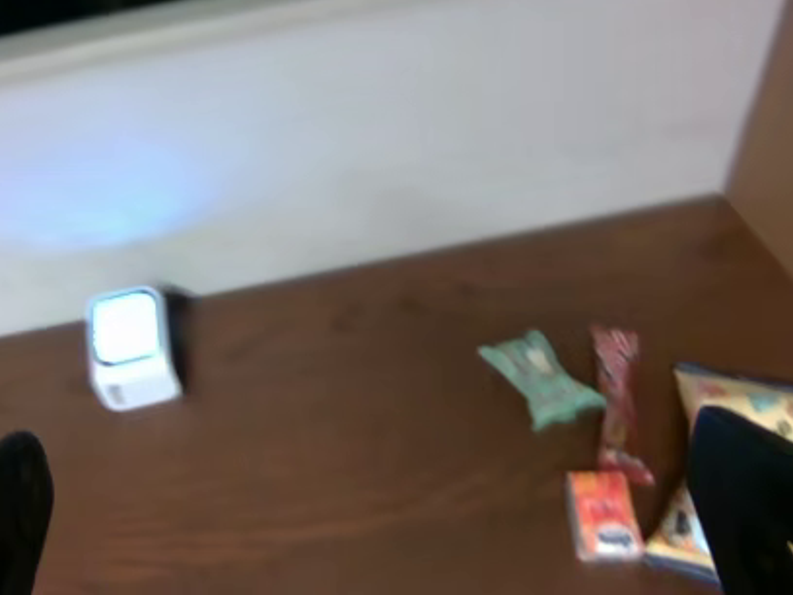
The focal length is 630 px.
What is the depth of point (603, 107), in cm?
73.5
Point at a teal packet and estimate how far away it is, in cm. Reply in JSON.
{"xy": [523, 358], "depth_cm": 68.8}
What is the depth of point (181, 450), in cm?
71.0
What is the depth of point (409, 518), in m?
0.62
